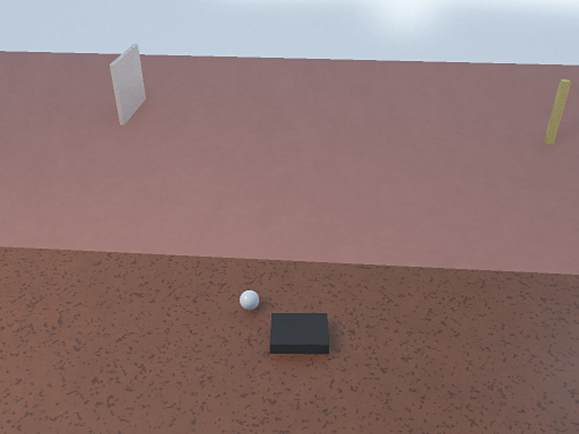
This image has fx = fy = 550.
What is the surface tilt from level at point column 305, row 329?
0 degrees
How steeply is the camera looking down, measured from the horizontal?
32 degrees
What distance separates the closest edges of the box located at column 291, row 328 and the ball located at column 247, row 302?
0.044 metres
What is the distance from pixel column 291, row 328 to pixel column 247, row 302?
0.114 metres
